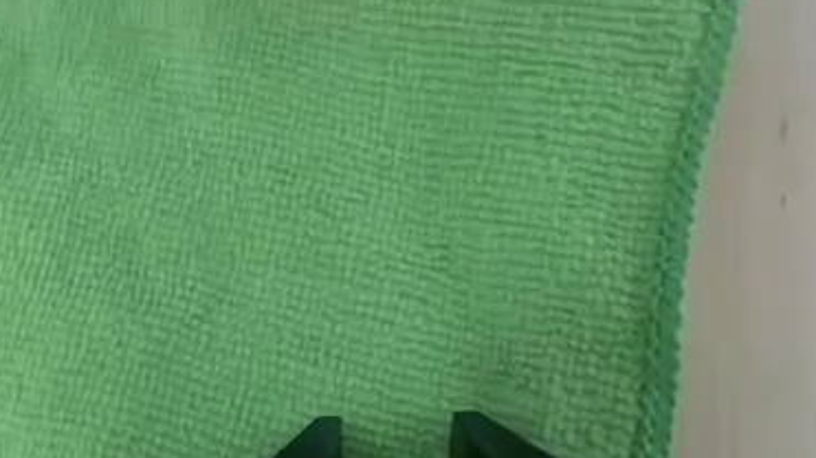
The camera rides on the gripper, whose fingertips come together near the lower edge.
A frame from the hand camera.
the green cloth at (104, 192) horizontal side vs hand: left
